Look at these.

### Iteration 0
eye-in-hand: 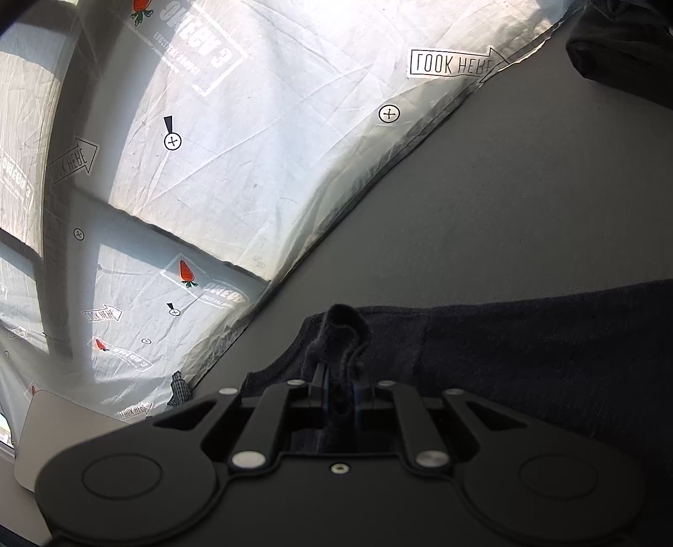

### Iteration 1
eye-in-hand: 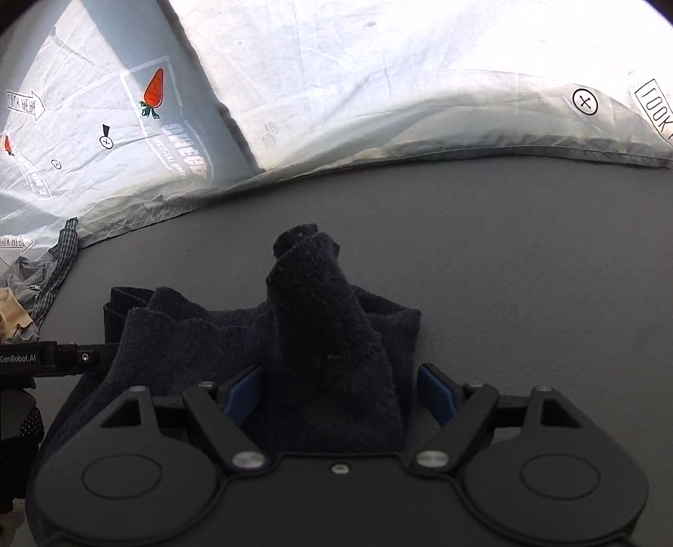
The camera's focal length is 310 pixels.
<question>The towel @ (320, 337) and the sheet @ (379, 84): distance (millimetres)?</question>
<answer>231 millimeters</answer>
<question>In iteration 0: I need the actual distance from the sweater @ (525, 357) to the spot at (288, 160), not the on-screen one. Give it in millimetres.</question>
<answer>385 millimeters</answer>
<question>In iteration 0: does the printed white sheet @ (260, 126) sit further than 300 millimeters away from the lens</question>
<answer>yep</answer>
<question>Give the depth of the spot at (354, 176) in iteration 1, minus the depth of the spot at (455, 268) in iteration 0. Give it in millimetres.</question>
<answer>38 millimeters</answer>
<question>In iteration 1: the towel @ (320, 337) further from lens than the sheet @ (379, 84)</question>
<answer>nope</answer>
